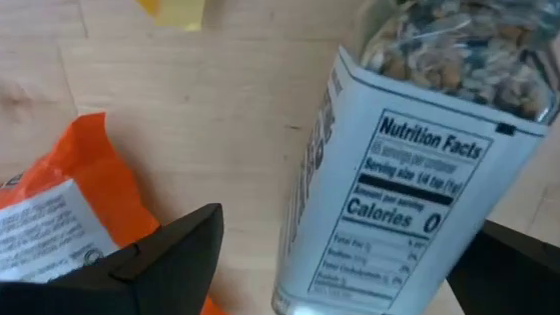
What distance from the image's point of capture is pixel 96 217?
108mm

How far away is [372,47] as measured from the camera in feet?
0.207

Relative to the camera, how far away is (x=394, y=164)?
0.225 feet

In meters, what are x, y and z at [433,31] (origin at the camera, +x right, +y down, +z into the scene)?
(0.029, -0.024, 0.061)

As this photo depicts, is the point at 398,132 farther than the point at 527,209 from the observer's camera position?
No

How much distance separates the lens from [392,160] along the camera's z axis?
6.8cm

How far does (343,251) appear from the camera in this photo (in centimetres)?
8.0

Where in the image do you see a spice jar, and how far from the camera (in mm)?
(423, 168), 68 mm

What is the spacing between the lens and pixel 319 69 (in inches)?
4.02

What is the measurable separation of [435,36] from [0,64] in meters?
0.131

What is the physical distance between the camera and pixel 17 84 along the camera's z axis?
0.369 feet

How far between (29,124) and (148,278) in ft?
0.300

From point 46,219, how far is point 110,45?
0.057 metres

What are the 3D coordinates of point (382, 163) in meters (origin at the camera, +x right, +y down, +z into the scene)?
(0.022, 0.001, 0.069)

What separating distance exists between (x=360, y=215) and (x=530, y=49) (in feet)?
0.158

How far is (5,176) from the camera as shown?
12.9cm

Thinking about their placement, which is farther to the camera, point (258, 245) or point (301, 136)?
point (258, 245)

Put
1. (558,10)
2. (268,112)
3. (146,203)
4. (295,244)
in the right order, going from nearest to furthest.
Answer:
(558,10) < (295,244) < (268,112) < (146,203)
